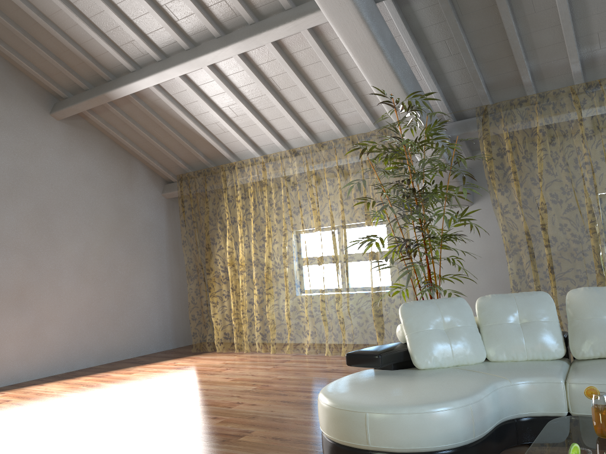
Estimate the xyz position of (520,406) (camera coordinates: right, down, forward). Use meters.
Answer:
(1.16, 0.96, 2.79)

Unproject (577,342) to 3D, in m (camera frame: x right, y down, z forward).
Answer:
(1.62, 0.68, 3.10)

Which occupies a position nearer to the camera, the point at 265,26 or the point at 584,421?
the point at 584,421

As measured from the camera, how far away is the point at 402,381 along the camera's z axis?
2901 mm

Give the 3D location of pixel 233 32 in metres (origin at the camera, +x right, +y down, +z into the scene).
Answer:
(-0.68, -1.91, 5.15)

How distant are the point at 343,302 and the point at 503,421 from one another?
37.3ft

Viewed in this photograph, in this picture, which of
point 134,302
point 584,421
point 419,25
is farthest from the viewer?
point 134,302

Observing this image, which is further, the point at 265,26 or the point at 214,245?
the point at 214,245

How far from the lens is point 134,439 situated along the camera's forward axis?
3497 millimetres

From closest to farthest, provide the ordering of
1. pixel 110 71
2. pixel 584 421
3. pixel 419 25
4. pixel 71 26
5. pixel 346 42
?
pixel 584 421 < pixel 346 42 < pixel 419 25 < pixel 71 26 < pixel 110 71

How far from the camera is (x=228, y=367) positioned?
234 inches

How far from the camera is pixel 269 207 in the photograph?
1641 cm

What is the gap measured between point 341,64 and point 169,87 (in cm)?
212

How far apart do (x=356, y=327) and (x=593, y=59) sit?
1019cm

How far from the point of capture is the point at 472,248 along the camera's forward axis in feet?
20.5

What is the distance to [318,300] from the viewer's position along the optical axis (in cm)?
1496

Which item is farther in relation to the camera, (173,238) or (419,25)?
(173,238)

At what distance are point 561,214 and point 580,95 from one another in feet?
7.79

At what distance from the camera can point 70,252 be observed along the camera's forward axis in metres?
6.71

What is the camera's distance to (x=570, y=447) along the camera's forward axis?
145 centimetres

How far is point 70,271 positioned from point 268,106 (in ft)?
10.7

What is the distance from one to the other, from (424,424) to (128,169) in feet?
20.7

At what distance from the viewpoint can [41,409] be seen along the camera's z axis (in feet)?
15.1
